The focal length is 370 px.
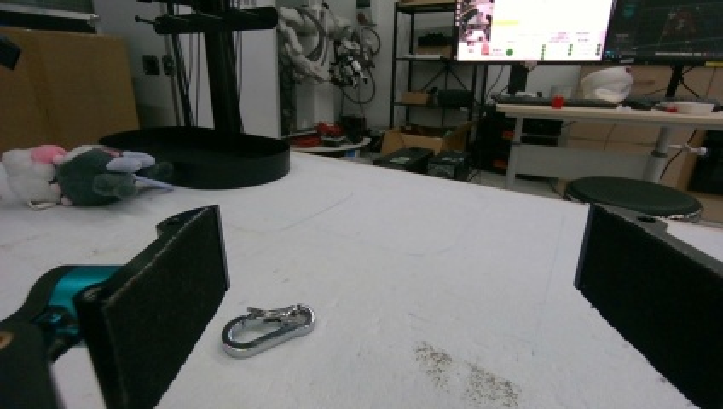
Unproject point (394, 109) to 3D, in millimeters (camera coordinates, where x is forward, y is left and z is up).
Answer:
(3524, -318, 893)

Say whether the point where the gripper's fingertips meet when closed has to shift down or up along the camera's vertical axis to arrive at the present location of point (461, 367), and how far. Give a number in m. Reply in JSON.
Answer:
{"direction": "down", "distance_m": 0.072}

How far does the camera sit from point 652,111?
4.116 feet

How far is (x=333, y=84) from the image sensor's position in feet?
11.007

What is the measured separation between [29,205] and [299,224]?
10.42 inches

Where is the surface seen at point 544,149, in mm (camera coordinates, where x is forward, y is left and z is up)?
(1720, -855, 255)

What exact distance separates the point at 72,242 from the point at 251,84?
93.35 inches

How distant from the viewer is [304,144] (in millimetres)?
3215

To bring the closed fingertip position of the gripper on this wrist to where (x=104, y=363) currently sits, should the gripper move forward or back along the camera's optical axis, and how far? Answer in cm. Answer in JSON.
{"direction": "back", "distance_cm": 5.7}

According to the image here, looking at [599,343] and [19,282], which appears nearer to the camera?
[599,343]

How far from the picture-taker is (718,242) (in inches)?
12.30

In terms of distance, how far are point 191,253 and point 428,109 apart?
347.1cm

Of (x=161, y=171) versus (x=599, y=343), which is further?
(x=161, y=171)

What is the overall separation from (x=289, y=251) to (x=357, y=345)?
0.113m

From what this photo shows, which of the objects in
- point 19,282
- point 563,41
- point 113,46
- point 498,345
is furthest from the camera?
point 113,46

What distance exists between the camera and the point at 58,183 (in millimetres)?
344

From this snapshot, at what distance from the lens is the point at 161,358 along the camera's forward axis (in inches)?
2.62

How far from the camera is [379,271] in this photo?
0.840 ft

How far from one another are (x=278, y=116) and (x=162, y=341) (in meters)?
2.807

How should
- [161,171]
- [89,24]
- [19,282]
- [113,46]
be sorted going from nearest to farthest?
[19,282], [161,171], [113,46], [89,24]

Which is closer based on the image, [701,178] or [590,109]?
[590,109]

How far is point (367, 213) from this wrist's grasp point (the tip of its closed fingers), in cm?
24.3

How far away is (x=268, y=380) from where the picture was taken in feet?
0.547

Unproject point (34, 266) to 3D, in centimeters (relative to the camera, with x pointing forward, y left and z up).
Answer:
(25.4, 22.5, -4.3)

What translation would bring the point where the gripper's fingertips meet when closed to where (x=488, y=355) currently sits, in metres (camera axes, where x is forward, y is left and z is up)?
(0.072, -0.055, -0.069)

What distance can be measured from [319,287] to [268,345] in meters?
0.058

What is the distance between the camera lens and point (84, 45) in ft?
5.414
